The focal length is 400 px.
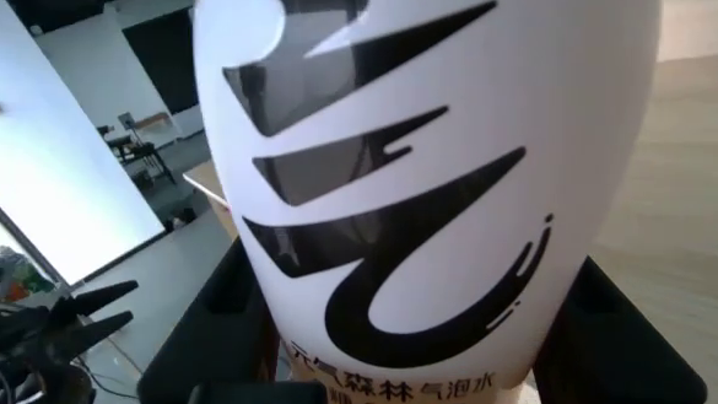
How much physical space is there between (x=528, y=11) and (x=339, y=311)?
0.165ft

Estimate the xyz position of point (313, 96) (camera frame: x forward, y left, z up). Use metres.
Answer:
(0.050, 0.006, 0.013)

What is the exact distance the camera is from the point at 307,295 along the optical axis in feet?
0.22

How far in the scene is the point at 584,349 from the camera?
71 mm

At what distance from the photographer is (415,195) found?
0.176 ft

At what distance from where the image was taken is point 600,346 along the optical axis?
0.07m

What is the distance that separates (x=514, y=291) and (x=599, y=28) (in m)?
0.04

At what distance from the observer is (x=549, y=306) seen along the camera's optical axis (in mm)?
72

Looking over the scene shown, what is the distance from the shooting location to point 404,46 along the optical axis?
46 mm

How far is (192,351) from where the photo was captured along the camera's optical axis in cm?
7.2

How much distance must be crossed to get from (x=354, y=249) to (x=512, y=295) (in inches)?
1.10

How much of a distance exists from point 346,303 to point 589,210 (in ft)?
0.14

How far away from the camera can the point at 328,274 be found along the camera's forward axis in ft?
0.21

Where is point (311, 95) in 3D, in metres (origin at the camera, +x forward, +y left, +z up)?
(0.050, 0.006, 0.013)

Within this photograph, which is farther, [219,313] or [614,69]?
[219,313]

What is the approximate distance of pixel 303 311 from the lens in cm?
7.0

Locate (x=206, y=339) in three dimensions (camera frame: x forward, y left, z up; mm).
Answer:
(74, 28, -26)

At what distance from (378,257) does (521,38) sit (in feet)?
0.11

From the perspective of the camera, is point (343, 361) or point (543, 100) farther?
point (343, 361)
